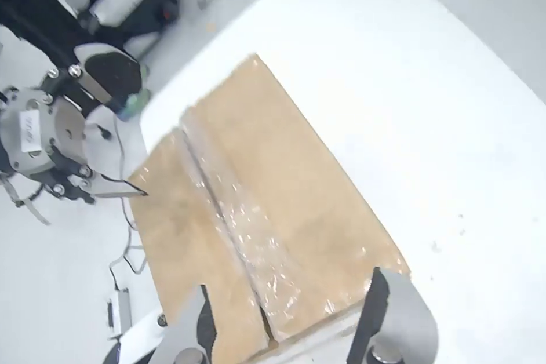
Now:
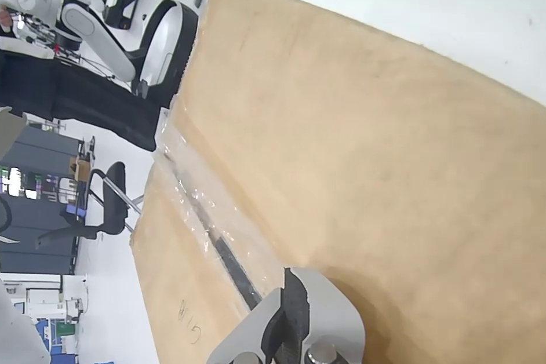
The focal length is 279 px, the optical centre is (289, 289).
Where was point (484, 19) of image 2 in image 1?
[378, 129]
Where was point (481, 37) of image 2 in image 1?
[374, 138]
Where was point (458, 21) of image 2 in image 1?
[367, 124]
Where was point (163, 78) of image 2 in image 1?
[115, 22]
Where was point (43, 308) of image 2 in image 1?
out of view
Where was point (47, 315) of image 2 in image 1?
out of view
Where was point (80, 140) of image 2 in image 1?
out of view
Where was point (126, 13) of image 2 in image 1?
out of view
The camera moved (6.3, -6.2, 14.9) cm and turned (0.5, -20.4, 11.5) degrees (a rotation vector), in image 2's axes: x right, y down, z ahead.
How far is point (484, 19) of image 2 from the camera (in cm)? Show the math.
Same point in image 1: (378, 129)
Lens distortion: too large to triangulate
Estimated depth ≈ 18.3 cm
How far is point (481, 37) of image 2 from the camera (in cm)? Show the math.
Same point in image 1: (374, 138)
Lens distortion: too large to triangulate
Estimated depth ≈ 18.5 cm
